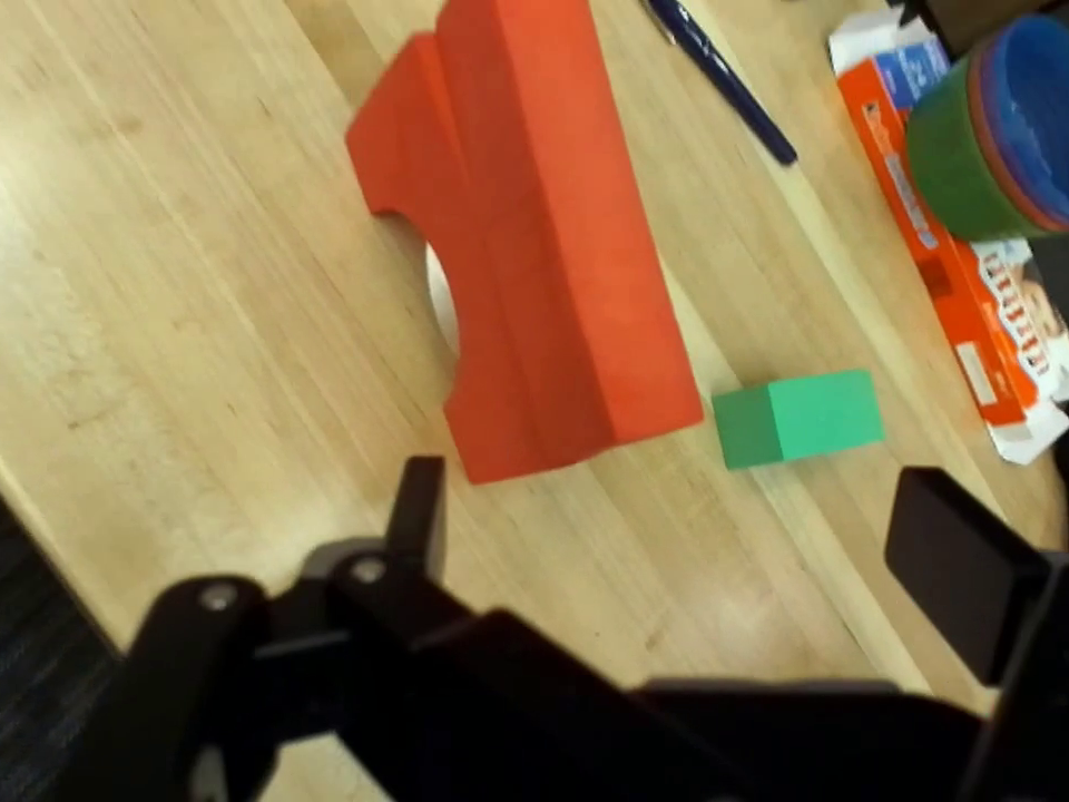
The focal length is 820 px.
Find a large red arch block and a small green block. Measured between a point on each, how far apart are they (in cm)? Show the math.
Large red arch block: pixel (568, 244), depth ≈ 23.8 cm
Small green block: pixel (800, 417), depth ≈ 38.3 cm
Gap in the image plane ≈ 12.8 cm
Depth gap = 38.3 − 23.8 = 14.5 cm
Distance = √(gap in the image plane² + depth gap²) = √(12.8² + 14.5²) = 19.3 cm
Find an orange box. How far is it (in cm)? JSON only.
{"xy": [945, 257], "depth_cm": 49.5}
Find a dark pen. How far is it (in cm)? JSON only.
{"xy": [724, 82], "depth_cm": 44.6}
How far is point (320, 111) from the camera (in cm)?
33.6
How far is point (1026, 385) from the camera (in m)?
0.501
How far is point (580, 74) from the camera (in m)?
0.253
